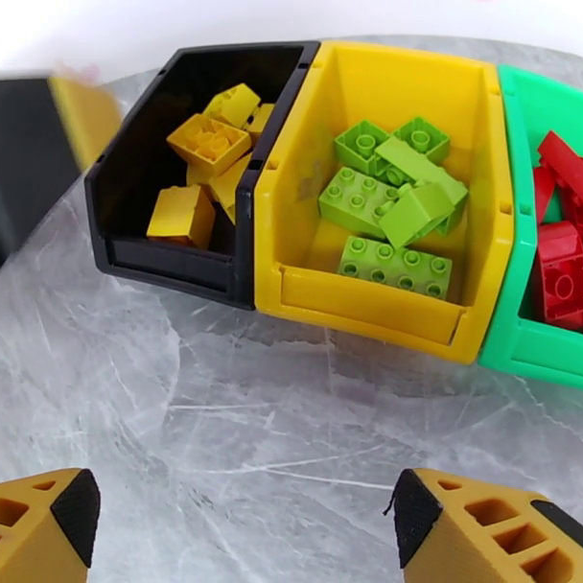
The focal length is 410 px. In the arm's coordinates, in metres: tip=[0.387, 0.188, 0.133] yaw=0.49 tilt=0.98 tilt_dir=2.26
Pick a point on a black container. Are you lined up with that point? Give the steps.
Black container: pixel (127, 178)
Spot straight below the gripper: (314, 488)
Gap right in the image ≈ -0.102 m
Gap up in the image ≈ 0.193 m
Image right, in the arm's axes = (cos(yaw), sin(yaw)) = (cos(0.49), sin(0.49)) = (0.882, 0.471)
Image up, in the arm's axes = (-sin(yaw), cos(yaw)) = (-0.471, 0.882)
Move = gap right × image right + gap up × image up = -0.102 × (0.882, 0.471) + 0.193 × (-0.471, 0.882) = (-0.181, 0.122) m
New position = tip + move = (0.387, 0.188) + (-0.181, 0.122) = (0.206, 0.310) m
Length of the move = √((-0.181)² + 0.122²) = 0.218 m
Lined up (within 0.02 m)? 0.218 ≥ 0.02, so no
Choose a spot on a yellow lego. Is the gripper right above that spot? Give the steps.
Yellow lego: pixel (182, 215)
Spot straight below the gripper: (314, 488)
Gap right in the image ≈ -0.066 m
Gap up in the image ≈ 0.165 m
Image right, in the arm's axes = (cos(yaw), sin(yaw)) = (cos(0.49), sin(0.49)) = (0.882, 0.471)
Image up, in the arm's axes = (-sin(yaw), cos(yaw)) = (-0.471, 0.882)
Move = gap right × image right + gap up × image up = -0.066 × (0.882, 0.471) + 0.165 × (-0.471, 0.882) = (-0.136, 0.114) m
New position = tip + move = (0.387, 0.188) + (-0.136, 0.114) = (0.251, 0.302) m
Length of the move = √((-0.136)² + 0.114²) = 0.177 m
Lined up (within 0.02 m)? 0.177 ≥ 0.02, so no
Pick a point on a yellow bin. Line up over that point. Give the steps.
Yellow bin: pixel (356, 81)
Spot straight below the gripper: (314, 488)
Gap right in the image ≈ 0.062 m
Gap up in the image ≈ 0.241 m
Image right, in the arm's axes = (cos(yaw), sin(yaw)) = (cos(0.49), sin(0.49)) = (0.882, 0.471)
Image up, in the arm's axes = (-sin(yaw), cos(yaw)) = (-0.471, 0.882)
Move = gap right × image right + gap up × image up = 0.062 × (0.882, 0.471) + 0.241 × (-0.471, 0.882) = (-0.059, 0.242) m
New position = tip + move = (0.387, 0.188) + (-0.059, 0.242) = (0.328, 0.430) m
Length of the move = √((-0.059)² + 0.242²) = 0.249 m
Lined up before moving (within 0.02 m)? 0.249 ≥ 0.02, so no
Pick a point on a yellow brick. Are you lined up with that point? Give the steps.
Yellow brick: pixel (209, 144)
Spot straight below the gripper: (314, 488)
Gap right in the image ≈ -0.045 m
Gap up in the image ≈ 0.210 m
Image right, in the arm's axes = (cos(yaw), sin(yaw)) = (cos(0.49), sin(0.49)) = (0.882, 0.471)
Image up, in the arm's axes = (-sin(yaw), cos(yaw)) = (-0.471, 0.882)
Move = gap right × image right + gap up × image up = -0.045 × (0.882, 0.471) + 0.210 × (-0.471, 0.882) = (-0.139, 0.164) m
New position = tip + move = (0.387, 0.188) + (-0.139, 0.164) = (0.248, 0.352) m
Length of the move = √((-0.139)² + 0.164²) = 0.215 m
Lined up (within 0.02 m)? 0.215 ≥ 0.02, so no
